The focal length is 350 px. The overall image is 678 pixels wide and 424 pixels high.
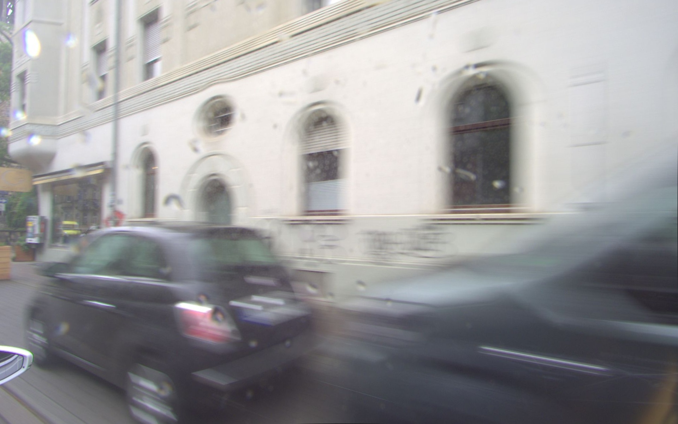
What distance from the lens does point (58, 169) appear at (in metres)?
13.4

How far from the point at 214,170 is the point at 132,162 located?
3884 mm

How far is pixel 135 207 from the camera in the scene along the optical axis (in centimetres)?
1041

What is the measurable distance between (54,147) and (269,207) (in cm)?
1154

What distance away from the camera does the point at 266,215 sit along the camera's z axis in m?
7.30

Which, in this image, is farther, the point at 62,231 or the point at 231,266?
the point at 62,231

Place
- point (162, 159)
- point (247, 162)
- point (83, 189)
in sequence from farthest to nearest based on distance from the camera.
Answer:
point (83, 189)
point (162, 159)
point (247, 162)

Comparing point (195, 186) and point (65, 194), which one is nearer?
point (195, 186)

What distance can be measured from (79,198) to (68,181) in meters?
3.53

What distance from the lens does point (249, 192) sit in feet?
24.9

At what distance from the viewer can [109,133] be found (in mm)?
11254

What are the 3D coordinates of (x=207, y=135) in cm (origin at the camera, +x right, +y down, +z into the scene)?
(-332, -202, 873)

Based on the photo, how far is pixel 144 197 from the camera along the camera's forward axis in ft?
34.7

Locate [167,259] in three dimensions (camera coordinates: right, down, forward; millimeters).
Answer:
(-1305, 303, 2629)

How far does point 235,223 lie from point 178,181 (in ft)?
8.29

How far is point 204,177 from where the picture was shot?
8.51 metres

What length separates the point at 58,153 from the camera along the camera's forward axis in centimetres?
1347

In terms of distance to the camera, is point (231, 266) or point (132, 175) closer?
point (231, 266)

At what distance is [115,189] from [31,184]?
21.9 feet

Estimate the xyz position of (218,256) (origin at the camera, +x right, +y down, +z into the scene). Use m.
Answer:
(-1.31, 0.39, 3.75)

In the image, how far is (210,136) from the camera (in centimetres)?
873

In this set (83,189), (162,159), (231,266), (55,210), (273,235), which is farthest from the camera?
(83,189)

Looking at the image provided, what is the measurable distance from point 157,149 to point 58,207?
7649mm
